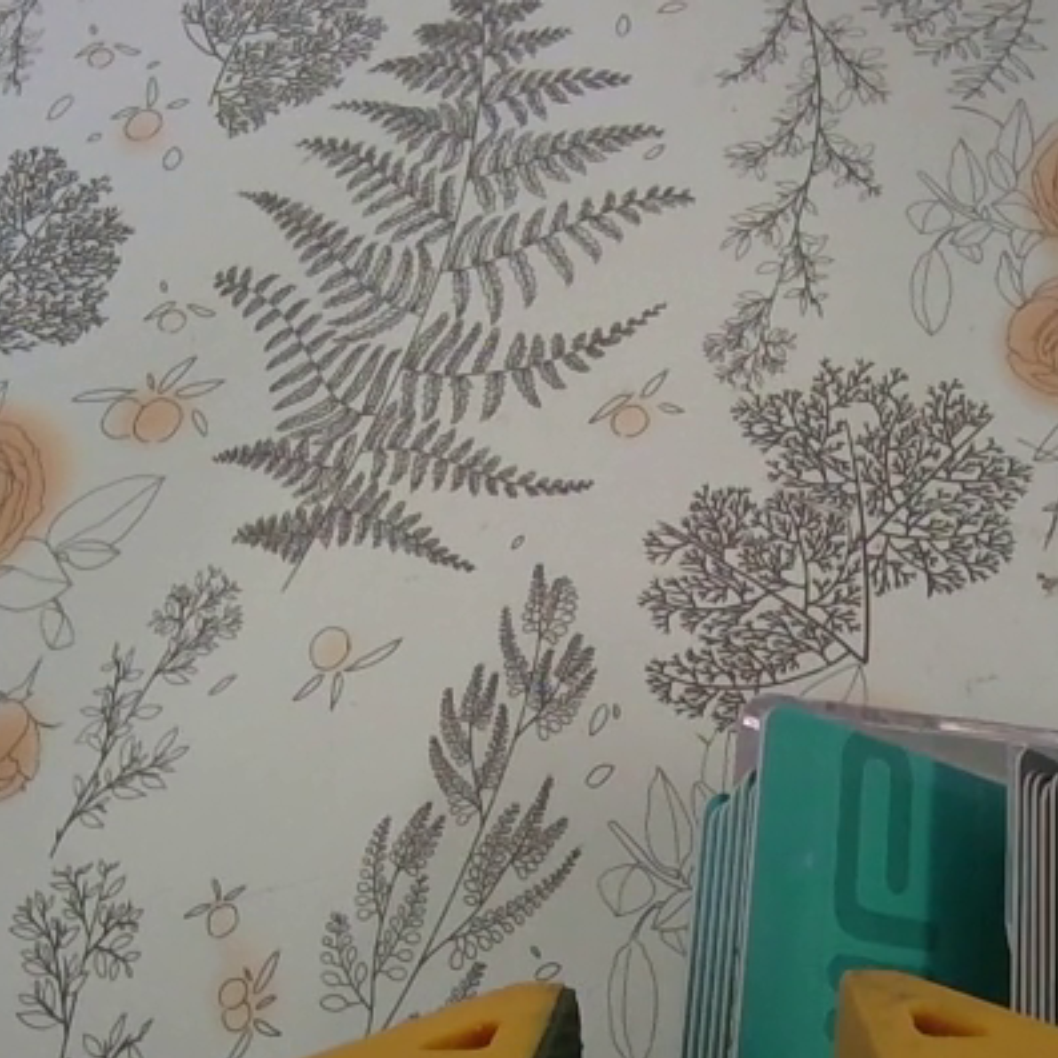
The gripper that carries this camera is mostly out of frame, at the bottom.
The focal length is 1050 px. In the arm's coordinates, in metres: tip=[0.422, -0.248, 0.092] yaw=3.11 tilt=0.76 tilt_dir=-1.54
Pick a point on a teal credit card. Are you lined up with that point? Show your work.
Teal credit card: pixel (883, 840)
Spot straight below the gripper: (715, 1024)
Error right in the image ≈ 0.019 m
Error up in the image ≈ 0.020 m
Image right, in the arm's axes = (cos(yaw), sin(yaw)) = (cos(3.11), sin(3.11)) = (-1.000, 0.032)
Image up, in the arm's axes = (-sin(yaw), cos(yaw)) = (-0.032, -1.000)
Move = error right · image right + error up · image up = 0.019 · (-1.000, 0.032) + 0.020 · (-0.032, -1.000) = (-0.020, -0.019) m
Target = tip + move = (0.422, -0.248) + (-0.020, -0.019) = (0.402, -0.267) m
Length of the move = √((-0.020)² + (-0.019)²) = 0.028 m
Lined up (within 0.02 m)? 0.028 ≥ 0.02, so no
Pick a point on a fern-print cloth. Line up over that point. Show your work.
Fern-print cloth: pixel (385, 406)
Spot straight below the gripper: (715, 1024)
Error right in the image ≈ -0.070 m
Error up in the image ≈ 0.118 m
Image right, in the arm's axes = (cos(yaw), sin(yaw)) = (cos(3.11), sin(3.11)) = (-1.000, 0.032)
Image up, in the arm's axes = (-sin(yaw), cos(yaw)) = (-0.032, -1.000)
Move = error right · image right + error up · image up = -0.070 · (-1.000, 0.032) + 0.118 · (-0.032, -1.000) = (0.066, -0.120) m
Target = tip + move = (0.422, -0.248) + (0.066, -0.120) = (0.488, -0.368) m
Length of the move = √(0.066² + (-0.120)²) = 0.137 m
Already lined up (within 0.02 m)? 0.137 ≥ 0.02, so no
